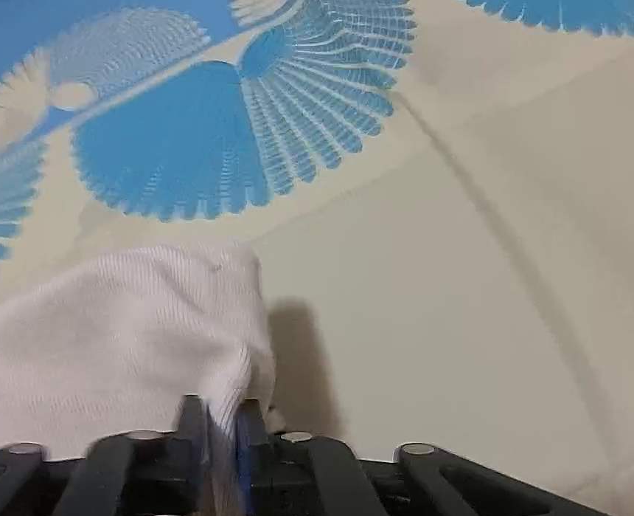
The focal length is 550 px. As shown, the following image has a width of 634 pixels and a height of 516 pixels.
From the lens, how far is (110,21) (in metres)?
0.462

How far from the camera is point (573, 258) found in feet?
0.772

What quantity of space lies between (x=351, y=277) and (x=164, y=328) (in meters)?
0.120

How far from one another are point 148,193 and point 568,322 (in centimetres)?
24.6

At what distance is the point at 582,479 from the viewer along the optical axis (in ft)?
0.614

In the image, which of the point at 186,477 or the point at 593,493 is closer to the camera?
the point at 186,477

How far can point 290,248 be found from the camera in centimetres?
27.7

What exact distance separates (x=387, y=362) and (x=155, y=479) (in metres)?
0.159

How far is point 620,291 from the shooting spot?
0.221 metres

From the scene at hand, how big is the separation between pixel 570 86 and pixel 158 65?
295 mm

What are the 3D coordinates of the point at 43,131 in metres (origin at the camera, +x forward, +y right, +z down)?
(0.396, -0.215, -0.104)

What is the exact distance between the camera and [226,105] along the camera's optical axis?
0.350 m

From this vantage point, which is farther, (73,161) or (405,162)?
(73,161)

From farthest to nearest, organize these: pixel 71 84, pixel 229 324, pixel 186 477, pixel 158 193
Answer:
pixel 71 84, pixel 158 193, pixel 229 324, pixel 186 477

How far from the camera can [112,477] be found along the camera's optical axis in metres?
0.076

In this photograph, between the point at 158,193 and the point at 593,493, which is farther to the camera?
the point at 158,193

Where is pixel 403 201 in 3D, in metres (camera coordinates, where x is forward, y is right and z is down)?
(0.274, 0.044, -0.028)

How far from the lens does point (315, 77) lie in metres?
0.340

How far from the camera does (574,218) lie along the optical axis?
0.804 ft

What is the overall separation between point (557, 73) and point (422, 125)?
0.094m

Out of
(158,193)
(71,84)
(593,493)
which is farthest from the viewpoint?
(71,84)

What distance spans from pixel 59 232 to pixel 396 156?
21.7 centimetres

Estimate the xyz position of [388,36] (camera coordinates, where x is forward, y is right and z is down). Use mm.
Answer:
(343, 51, -145)
